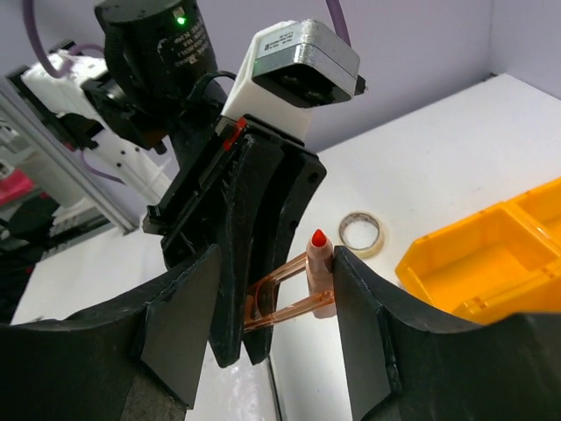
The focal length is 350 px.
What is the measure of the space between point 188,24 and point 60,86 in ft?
0.819

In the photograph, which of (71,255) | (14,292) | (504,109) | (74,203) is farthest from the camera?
(14,292)

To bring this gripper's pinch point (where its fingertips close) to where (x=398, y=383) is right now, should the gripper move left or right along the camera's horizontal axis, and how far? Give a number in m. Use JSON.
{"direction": "right", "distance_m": 0.026}

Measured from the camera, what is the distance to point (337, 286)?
132 millimetres

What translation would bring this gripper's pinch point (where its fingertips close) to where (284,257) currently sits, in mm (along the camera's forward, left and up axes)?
(58, -4, -11)

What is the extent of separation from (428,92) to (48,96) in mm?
809

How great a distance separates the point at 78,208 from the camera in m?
1.070

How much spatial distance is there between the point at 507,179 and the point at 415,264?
259mm

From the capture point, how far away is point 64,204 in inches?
42.94

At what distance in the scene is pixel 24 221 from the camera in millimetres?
1571

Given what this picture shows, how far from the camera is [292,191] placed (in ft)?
0.667

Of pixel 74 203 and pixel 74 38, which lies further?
pixel 74 203

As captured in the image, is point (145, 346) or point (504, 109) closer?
point (145, 346)

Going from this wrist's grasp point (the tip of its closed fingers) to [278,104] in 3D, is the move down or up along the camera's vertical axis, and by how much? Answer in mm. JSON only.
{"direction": "up", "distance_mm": 77}

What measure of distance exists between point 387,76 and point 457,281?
0.523 meters

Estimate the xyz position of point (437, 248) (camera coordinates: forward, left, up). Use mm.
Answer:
(504, -220, -60)

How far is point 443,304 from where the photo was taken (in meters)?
0.495

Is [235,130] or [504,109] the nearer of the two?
[235,130]

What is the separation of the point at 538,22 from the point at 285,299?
0.733m

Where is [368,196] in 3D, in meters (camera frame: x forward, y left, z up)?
(0.693, -0.162, 0.022)

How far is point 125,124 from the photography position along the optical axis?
27.8 centimetres

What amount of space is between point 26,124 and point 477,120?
928mm

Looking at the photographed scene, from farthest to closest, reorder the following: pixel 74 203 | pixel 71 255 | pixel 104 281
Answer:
pixel 74 203 → pixel 71 255 → pixel 104 281

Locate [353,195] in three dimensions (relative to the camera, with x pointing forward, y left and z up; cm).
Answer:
(71.2, -13.5, 2.6)

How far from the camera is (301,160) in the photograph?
0.664 feet

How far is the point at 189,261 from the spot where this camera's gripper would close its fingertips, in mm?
40

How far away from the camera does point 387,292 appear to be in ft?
0.301
